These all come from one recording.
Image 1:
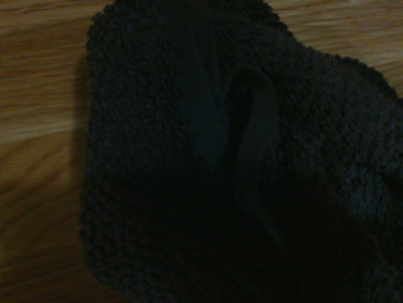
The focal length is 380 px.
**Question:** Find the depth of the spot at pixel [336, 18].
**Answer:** 7.7 inches

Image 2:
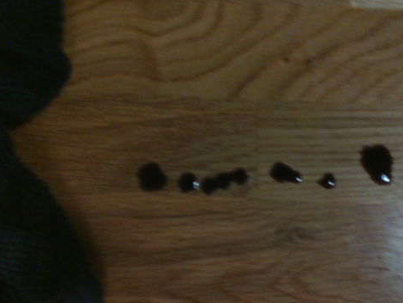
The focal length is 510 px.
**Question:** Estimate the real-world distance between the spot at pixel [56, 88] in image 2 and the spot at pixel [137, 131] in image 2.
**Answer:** 1.9 inches

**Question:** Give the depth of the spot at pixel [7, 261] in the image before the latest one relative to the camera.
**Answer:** 7.0 inches

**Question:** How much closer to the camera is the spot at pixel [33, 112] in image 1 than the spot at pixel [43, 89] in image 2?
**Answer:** 3.3 inches

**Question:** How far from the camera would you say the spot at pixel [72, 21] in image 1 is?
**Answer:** 7.4 inches

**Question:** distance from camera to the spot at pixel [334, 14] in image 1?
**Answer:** 7.7 inches

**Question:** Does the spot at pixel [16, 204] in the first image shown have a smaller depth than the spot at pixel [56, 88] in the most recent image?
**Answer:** Yes

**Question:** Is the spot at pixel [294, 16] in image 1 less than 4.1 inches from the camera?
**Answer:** No

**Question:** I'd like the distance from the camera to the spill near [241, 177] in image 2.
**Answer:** 10.5 inches

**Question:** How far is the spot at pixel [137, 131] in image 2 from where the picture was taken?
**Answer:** 10.7 inches

